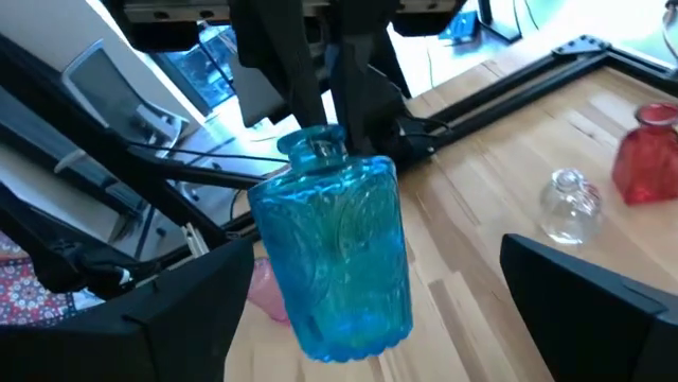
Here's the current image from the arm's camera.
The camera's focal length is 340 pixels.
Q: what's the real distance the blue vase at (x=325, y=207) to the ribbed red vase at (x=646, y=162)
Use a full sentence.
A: Going straight from the blue vase at (x=325, y=207) to the ribbed red vase at (x=646, y=162) covers 403 mm.
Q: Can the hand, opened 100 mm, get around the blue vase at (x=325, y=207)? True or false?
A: True
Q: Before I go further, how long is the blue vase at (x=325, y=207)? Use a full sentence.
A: The span of the blue vase at (x=325, y=207) along its longest direction is 99 mm.
